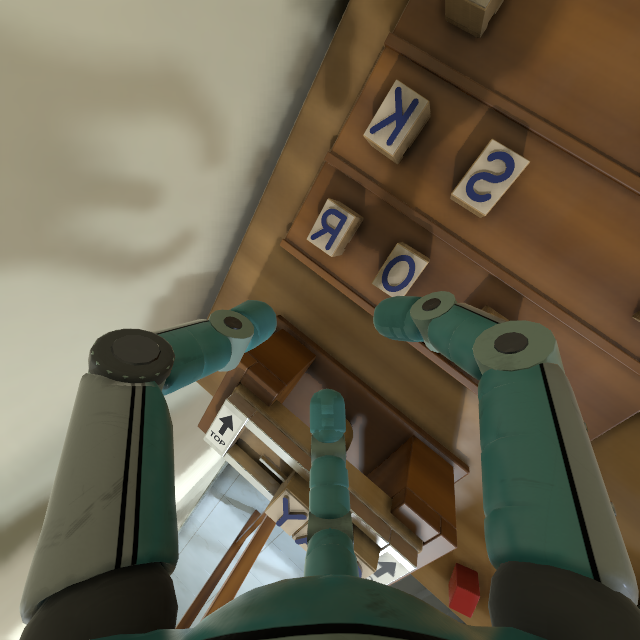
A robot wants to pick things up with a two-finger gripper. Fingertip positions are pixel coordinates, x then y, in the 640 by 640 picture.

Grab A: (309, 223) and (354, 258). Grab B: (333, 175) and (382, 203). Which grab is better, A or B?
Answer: A

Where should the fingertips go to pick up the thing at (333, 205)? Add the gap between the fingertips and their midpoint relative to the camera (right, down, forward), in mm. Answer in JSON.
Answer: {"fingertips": [[313, 211], [364, 246]], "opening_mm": 45, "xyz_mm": [13, -64, 203]}

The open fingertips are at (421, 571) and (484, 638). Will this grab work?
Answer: No

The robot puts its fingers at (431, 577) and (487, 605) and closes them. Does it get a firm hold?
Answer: Yes

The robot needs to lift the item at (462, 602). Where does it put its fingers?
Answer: [[438, 571], [488, 594]]

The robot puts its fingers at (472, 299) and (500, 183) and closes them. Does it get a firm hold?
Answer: No

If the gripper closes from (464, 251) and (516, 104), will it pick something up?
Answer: Yes

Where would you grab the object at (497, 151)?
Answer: [[451, 162], [518, 205]]

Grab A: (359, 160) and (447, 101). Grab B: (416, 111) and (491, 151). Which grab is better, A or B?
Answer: A

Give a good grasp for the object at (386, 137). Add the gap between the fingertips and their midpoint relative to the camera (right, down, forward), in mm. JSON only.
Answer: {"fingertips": [[369, 108], [429, 149]], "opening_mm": 45, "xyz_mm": [47, -114, 173]}

